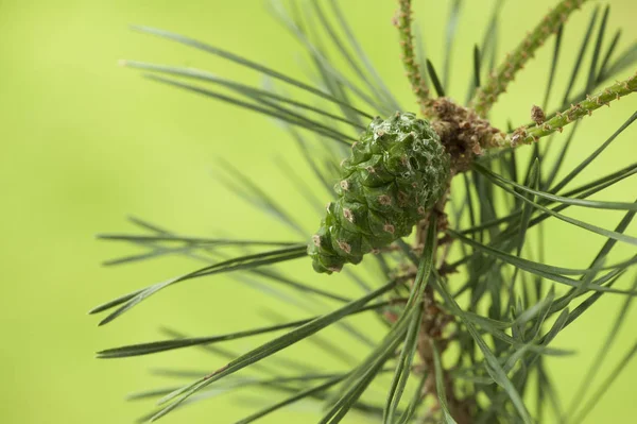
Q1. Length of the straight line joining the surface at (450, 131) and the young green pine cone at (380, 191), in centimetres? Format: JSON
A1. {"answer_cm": 2.5}

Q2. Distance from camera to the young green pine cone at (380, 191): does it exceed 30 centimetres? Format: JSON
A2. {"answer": false}

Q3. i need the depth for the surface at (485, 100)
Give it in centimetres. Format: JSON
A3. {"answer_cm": 21.6}

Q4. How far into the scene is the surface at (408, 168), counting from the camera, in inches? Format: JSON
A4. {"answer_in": 7.3}

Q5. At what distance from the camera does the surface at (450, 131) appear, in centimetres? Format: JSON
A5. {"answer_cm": 20.5}

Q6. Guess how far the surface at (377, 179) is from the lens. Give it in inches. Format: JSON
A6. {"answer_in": 7.4}

